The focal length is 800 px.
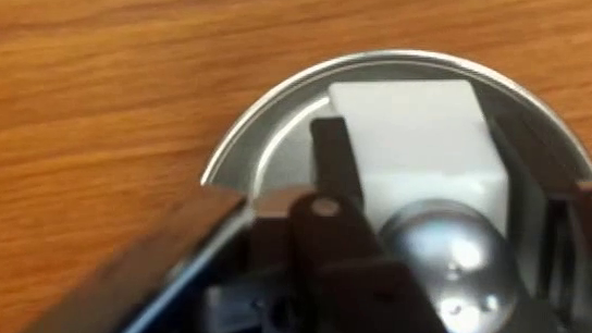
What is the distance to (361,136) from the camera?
0.158 metres

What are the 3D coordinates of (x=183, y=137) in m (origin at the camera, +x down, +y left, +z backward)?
(-0.010, 0.038, -0.272)

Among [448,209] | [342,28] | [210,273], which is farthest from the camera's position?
[342,28]

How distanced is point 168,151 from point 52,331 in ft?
0.578

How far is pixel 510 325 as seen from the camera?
13.9 cm

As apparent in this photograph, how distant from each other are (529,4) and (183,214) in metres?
0.177

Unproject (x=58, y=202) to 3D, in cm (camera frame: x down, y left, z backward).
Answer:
(1.2, 8.2, -27.7)

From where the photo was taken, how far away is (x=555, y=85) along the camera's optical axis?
26.8 centimetres

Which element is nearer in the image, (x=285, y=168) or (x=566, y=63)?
(x=285, y=168)

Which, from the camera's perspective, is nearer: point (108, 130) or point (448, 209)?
point (448, 209)

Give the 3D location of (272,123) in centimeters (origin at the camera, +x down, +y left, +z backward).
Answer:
(-1.3, 0.7, -23.0)

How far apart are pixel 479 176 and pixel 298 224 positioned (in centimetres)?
4.3

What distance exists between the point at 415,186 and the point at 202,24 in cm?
13.5

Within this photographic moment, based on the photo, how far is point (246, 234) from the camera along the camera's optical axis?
121mm

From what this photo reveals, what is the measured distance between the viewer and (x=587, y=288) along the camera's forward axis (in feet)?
0.352

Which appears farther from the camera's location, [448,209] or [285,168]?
[285,168]

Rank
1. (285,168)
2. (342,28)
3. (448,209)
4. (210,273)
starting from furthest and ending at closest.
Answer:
(342,28) → (285,168) → (448,209) → (210,273)

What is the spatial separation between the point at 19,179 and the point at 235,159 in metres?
0.090

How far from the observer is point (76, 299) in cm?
10.6

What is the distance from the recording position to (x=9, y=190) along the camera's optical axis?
0.904 feet

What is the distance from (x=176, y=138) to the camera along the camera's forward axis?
272 mm

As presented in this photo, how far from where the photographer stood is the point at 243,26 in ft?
0.859

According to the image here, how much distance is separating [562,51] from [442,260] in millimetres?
149
